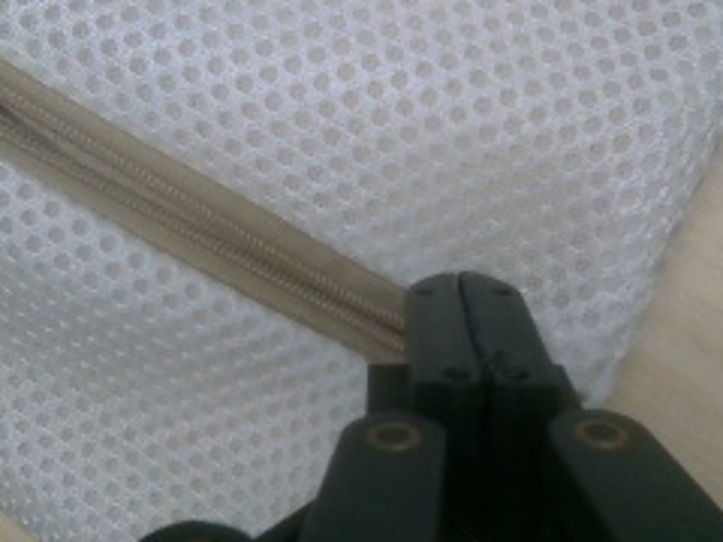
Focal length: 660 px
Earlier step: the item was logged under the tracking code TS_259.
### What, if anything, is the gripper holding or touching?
Its fingers are closed at the zipper, seemingly gripping its pull, though the fingertips hide what is between them.

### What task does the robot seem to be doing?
Opening or closing a zipper

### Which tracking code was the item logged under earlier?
TS_259

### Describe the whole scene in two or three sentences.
A piece of white mesh fabric with a tan zipper running diagonally across it lies on a light wood-like surface. A dark gripper reaches in from the bottom of the view, with its closed fingertips at the zipper.

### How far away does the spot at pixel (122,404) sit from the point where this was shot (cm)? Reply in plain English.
The spot at pixel (122,404) appears at a camera distance of 13.0 cm.

